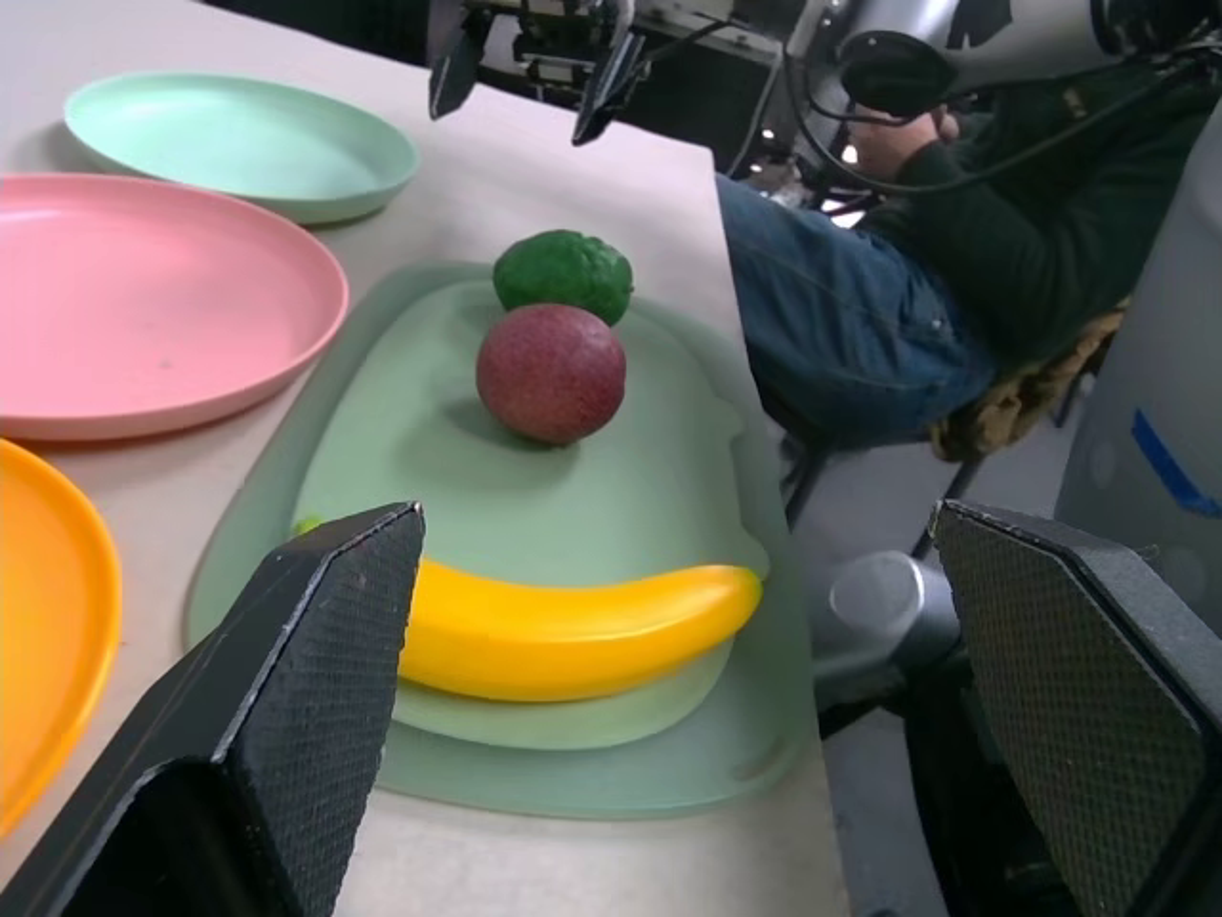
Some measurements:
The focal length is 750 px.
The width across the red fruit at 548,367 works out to 6.0 cm.
